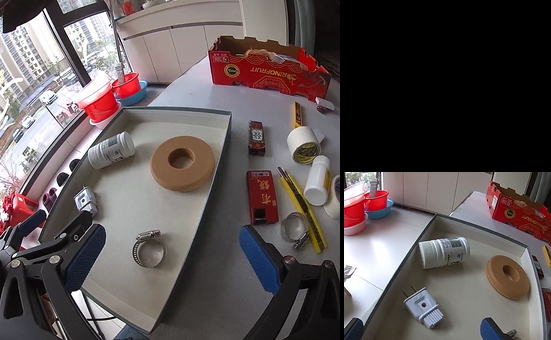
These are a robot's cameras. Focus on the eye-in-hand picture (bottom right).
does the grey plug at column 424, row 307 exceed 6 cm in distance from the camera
Yes
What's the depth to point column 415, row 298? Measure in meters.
0.143 m.
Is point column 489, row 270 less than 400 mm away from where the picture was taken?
Yes
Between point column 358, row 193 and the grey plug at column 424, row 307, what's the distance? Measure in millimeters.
Straight line: 1172 mm.
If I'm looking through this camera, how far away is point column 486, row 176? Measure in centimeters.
101.3 cm from the camera.
